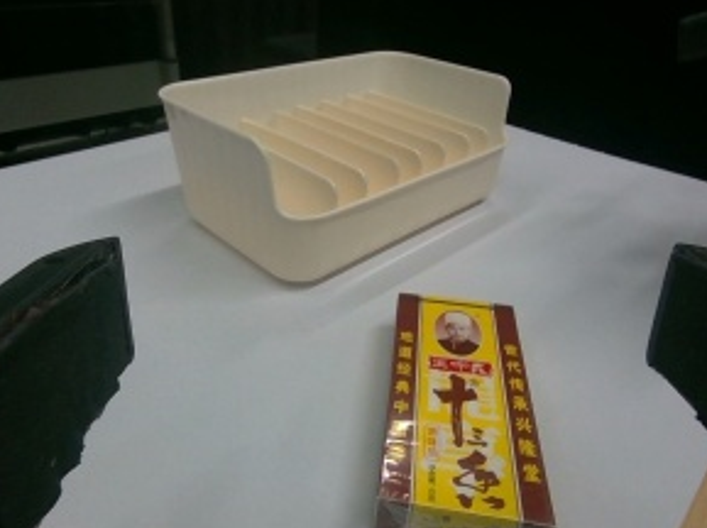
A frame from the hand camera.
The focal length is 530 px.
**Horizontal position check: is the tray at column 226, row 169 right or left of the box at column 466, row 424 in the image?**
Left

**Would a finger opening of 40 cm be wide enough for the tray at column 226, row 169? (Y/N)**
Y

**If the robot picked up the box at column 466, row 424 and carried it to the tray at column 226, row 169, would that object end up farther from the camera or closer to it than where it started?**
Farther

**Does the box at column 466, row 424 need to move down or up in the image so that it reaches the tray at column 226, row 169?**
Up

